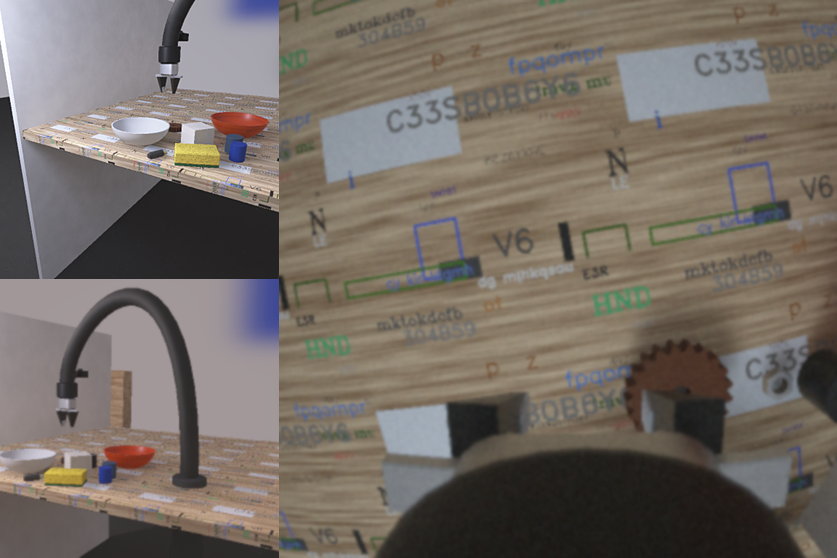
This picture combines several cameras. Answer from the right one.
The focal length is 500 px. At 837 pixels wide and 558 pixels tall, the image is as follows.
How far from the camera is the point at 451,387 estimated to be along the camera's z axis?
0.278 metres

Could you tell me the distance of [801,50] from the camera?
247 millimetres

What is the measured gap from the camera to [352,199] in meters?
0.266

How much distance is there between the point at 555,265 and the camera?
0.876 feet

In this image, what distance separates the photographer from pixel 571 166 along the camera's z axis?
0.260 meters

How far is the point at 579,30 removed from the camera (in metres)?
0.251

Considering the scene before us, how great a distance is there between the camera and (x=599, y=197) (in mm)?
262

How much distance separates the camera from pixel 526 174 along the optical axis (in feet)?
0.858

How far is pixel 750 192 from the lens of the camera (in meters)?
0.259
